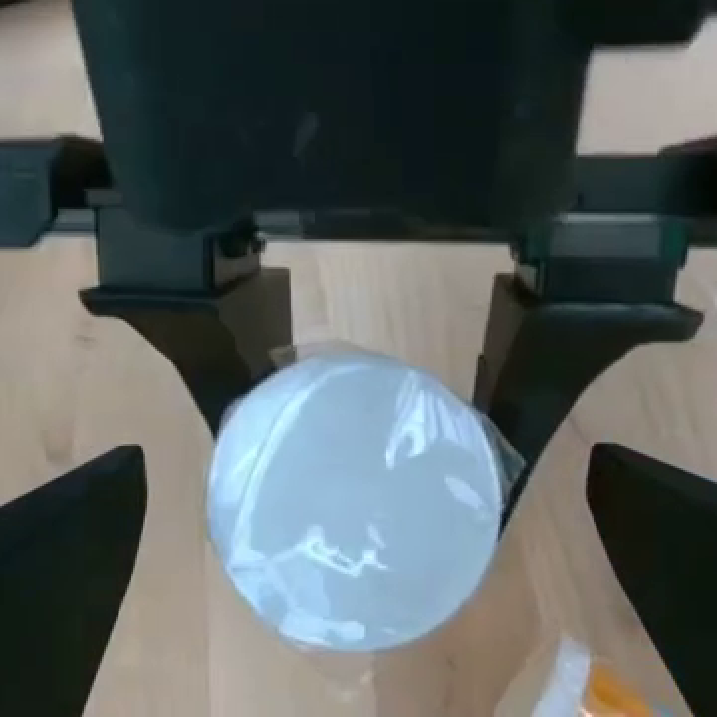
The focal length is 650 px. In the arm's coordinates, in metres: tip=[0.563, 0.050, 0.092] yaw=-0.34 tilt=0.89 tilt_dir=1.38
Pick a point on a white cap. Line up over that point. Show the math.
White cap: pixel (357, 471)
Going straight down, the gripper lands at: (371, 477)
Offset right in the image ≈ -0.001 m
Offset up in the image ≈ -0.003 m
Image right, in the arm's axes = (cos(yaw), sin(yaw)) = (cos(-0.34), sin(-0.34)) = (0.943, -0.333)
Image up, in the arm's axes = (-sin(yaw), cos(yaw)) = (0.333, 0.943)
Move = offset right × image right + offset up × image up = -0.001 × (0.943, -0.333) + (-0.003) × (0.333, 0.943) = (-0.002, -0.002) m
Goal = tip + move = (0.563, 0.050) + (-0.002, -0.002) = (0.561, 0.048) m
Length of the move = √((-0.002)² + (-0.002)²) = 0.003 m
Lined up before the move (within 0.02 m)? 0.003 < 0.02, so yes
